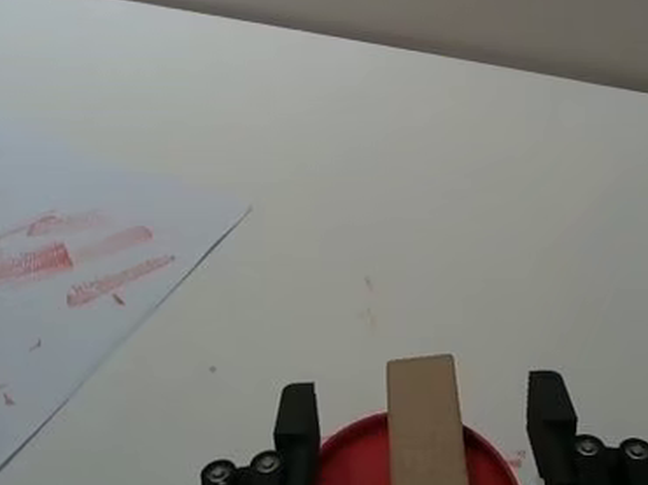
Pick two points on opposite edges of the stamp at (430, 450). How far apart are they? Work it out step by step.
Actual span ~ 1.6 cm
Opposite edges: (390, 454), (463, 448)
Apparent span = sqrt((463 - 390)**2 + (454 - 448)**2) = 73 px
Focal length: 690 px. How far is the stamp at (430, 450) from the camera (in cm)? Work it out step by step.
Depth = focal length * actual span / apparent span = 690 * 1.6 / 73 = 15.1 cm
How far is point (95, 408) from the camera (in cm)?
22.5
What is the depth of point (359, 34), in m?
0.409
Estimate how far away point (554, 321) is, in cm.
25.6
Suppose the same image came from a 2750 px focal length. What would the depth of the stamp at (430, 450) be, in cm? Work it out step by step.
Depth = focal length * actual span / apparent span = 2750 * 1.6 / 73 = 60.3 cm
